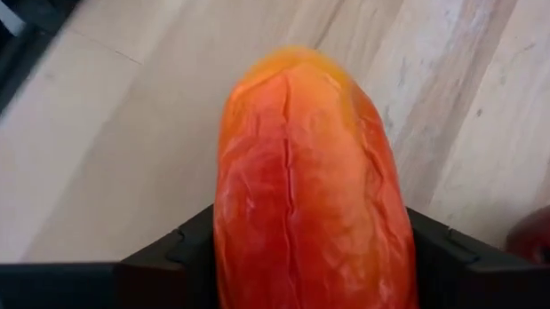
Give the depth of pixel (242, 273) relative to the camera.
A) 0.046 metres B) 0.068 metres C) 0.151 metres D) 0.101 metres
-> B
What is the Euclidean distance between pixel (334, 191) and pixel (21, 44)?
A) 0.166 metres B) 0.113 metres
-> A
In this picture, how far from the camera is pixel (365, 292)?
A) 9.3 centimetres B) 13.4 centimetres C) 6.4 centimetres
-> C
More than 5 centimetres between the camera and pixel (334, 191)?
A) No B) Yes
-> B
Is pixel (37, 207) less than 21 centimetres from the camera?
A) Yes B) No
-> A
